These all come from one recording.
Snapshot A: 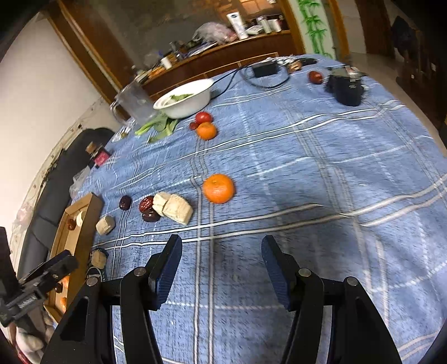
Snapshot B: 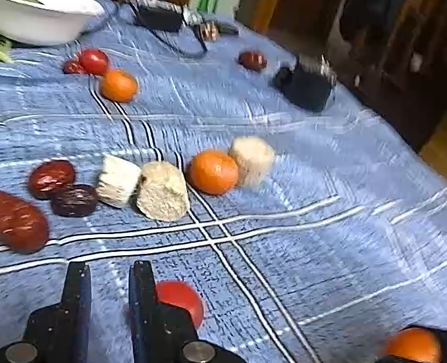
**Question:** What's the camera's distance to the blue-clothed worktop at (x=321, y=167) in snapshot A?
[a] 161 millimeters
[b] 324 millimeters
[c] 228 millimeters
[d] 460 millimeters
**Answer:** a

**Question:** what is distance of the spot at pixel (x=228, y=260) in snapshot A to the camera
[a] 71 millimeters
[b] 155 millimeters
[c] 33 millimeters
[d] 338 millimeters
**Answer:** b

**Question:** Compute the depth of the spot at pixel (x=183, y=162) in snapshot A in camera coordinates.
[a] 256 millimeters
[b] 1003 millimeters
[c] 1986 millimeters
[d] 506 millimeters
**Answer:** a

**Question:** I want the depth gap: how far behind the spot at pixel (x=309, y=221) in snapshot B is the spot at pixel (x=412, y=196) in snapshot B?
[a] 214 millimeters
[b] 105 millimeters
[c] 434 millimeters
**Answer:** b

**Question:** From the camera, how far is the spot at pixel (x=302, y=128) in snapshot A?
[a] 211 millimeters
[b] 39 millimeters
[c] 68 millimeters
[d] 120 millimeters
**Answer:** a

